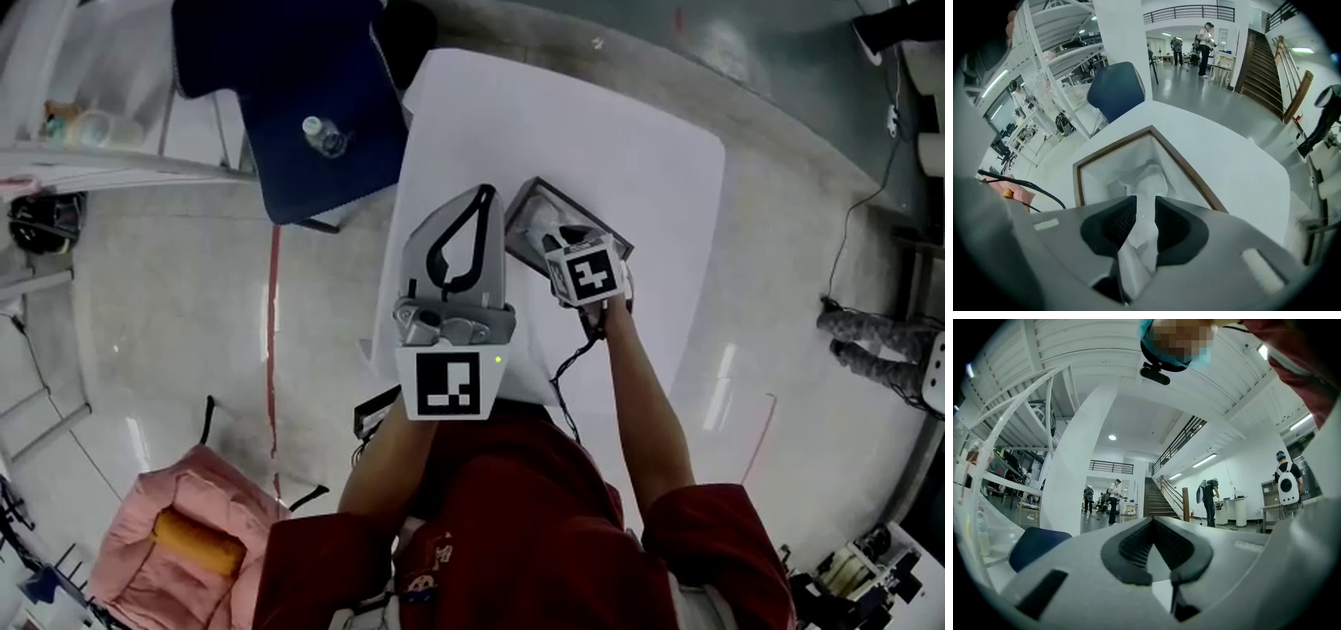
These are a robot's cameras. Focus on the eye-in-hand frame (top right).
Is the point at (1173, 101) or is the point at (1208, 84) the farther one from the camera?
the point at (1208, 84)

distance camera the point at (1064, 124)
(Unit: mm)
around 1358 mm

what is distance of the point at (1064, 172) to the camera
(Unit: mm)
around 209 mm

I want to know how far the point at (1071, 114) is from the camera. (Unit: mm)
around 573 mm

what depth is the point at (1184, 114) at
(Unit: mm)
around 265 mm

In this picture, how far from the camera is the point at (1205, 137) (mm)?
around 209 mm

